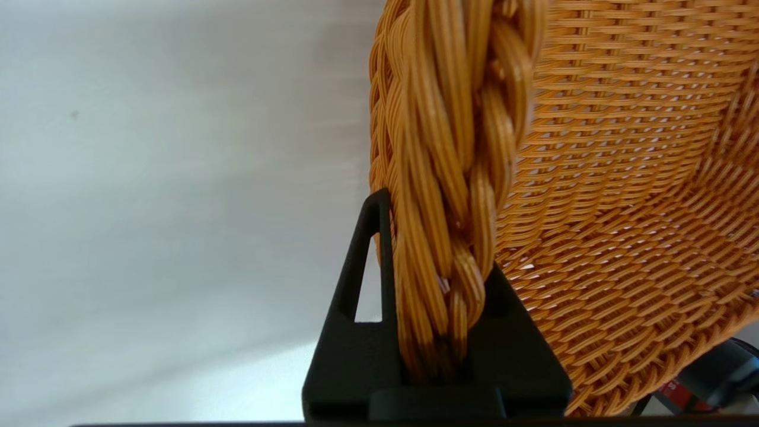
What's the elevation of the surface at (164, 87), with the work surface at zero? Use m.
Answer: 0.000 m
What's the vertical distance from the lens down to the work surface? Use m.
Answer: 0.167 m
